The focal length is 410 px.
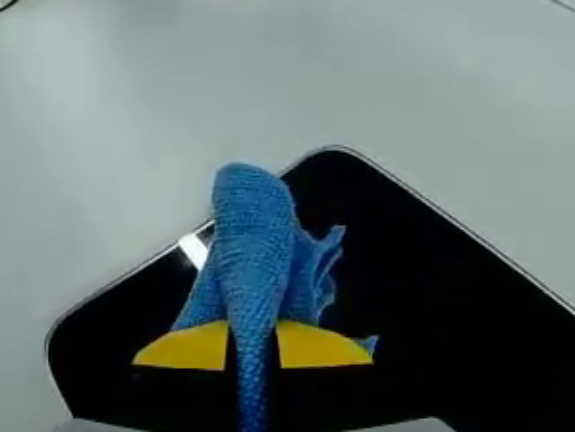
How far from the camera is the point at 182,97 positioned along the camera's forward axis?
0.222m

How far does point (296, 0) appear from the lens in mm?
297

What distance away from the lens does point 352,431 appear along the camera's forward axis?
65mm

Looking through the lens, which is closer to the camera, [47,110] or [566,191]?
[566,191]

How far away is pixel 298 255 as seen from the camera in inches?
4.91

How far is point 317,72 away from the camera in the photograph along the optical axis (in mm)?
231

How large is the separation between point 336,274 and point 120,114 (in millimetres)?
155

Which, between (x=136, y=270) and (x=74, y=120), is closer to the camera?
(x=136, y=270)

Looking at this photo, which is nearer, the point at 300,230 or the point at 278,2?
the point at 300,230

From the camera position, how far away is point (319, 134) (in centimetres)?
19.8

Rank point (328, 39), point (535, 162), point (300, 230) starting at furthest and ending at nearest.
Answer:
1. point (328, 39)
2. point (535, 162)
3. point (300, 230)

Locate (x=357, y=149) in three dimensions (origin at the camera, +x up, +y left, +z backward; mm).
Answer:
(31, -34, -190)

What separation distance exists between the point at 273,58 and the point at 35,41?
229mm

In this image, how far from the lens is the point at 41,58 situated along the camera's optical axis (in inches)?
10.59

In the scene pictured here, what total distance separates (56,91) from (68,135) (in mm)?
57

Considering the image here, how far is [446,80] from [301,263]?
0.537 feet

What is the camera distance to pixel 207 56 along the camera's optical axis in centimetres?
24.8

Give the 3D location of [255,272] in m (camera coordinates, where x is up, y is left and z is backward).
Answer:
(-0.016, 0.008, -0.112)

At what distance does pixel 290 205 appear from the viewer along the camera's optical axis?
134mm

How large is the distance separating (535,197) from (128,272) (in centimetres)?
18.2

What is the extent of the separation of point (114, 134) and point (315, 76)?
0.121 m

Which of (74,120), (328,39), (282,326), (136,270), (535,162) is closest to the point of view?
(282,326)

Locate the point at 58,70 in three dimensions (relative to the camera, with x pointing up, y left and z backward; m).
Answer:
(0.104, 0.169, -0.253)
